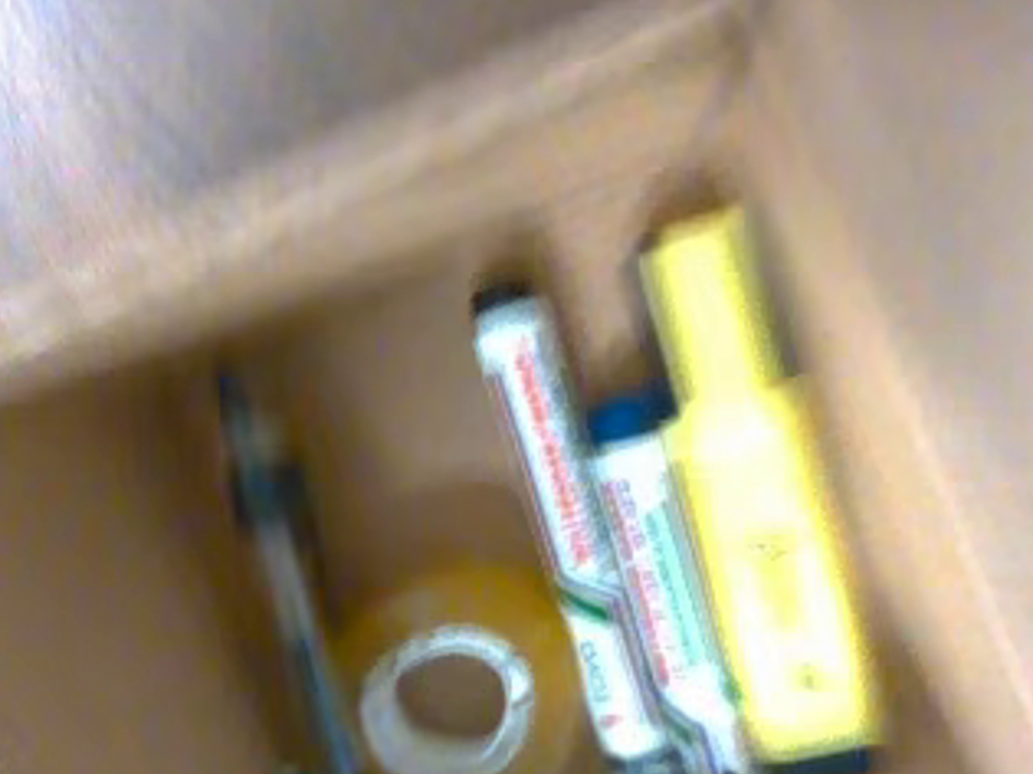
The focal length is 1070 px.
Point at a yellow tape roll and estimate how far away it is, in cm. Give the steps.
Position in the image: (473, 618)
Edges: (359, 727), (573, 665)
Apparent size = √((573 − 359)² + (727 − 665)²) = 223 px
True size ≈ 4.8 cm
Depth = focal length × true size ÷ apparent size = 1070 × 4.8 ÷ 223 = 23.0 cm
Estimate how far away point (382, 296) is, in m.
0.231
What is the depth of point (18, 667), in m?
0.162
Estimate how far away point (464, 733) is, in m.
0.235
